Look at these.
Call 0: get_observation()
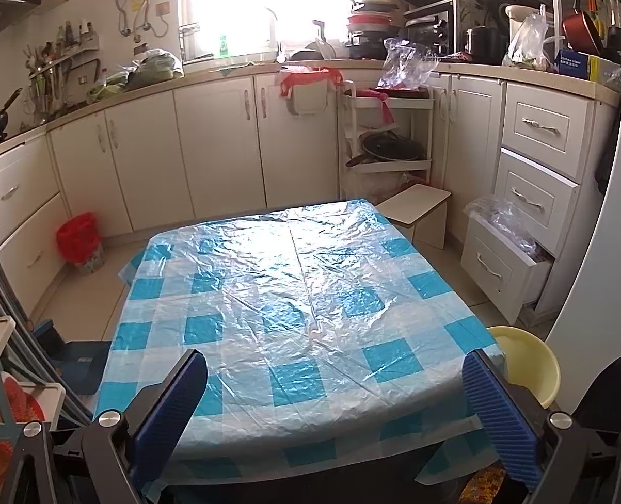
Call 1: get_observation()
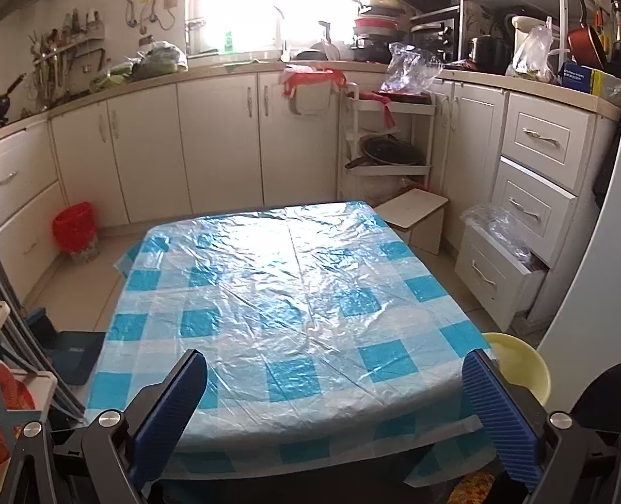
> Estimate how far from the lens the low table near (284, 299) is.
44.3 cm.
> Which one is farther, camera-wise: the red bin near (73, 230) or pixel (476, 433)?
The red bin near (73, 230).
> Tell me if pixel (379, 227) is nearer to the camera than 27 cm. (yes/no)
No.
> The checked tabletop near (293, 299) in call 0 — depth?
44.4 cm.
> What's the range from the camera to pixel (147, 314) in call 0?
42.9 cm.
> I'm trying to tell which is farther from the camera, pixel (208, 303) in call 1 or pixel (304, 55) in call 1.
Pixel (304, 55) in call 1.
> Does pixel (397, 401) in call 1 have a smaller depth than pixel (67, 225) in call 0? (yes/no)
Yes.
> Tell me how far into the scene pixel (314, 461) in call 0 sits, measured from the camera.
29.8 cm.
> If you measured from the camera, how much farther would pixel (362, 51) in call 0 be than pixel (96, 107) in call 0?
37.4 cm.
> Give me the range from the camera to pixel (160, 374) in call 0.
33.4 cm.
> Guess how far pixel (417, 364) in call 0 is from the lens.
32.2 cm.
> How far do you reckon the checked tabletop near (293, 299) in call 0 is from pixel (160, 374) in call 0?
20.9 cm.
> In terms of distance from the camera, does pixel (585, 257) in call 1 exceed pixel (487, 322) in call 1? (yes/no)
No.
